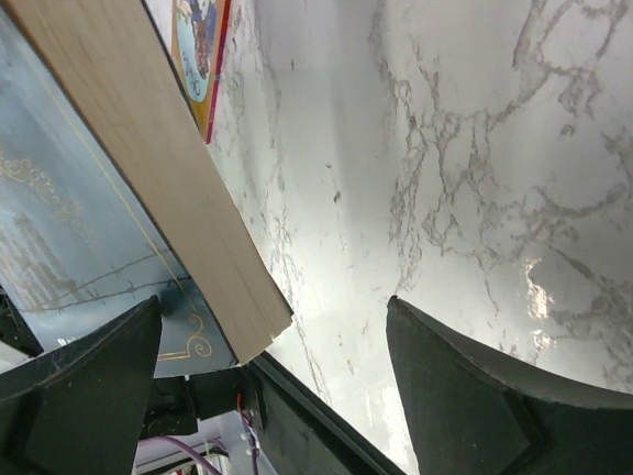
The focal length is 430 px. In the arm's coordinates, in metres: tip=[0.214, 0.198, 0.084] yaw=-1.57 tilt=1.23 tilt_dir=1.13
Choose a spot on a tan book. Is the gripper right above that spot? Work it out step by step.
Tan book: at (91, 32)
Where the gripper would land: (273, 308)
Gap right in the picture ~ -0.019 m
Gap up in the picture ~ 0.086 m
Picture right, in the arm's axes = (cos(yaw), sin(yaw)) = (cos(-1.57), sin(-1.57)) = (0.001, -1.000)
Picture up, in the arm's axes = (-sin(yaw), cos(yaw)) = (1.000, 0.001)
Move = gap right * picture right + gap up * picture up = -0.019 * (0.001, -1.000) + 0.086 * (1.000, 0.001) = (0.086, 0.019) m
Goal = tip + move = (0.214, 0.198) + (0.086, 0.019) = (0.300, 0.217) m
Distance to move = sqrt(0.086**2 + 0.019**2) = 0.088 m
Lined up (within 0.02 m)? 0.088 >= 0.02, so no
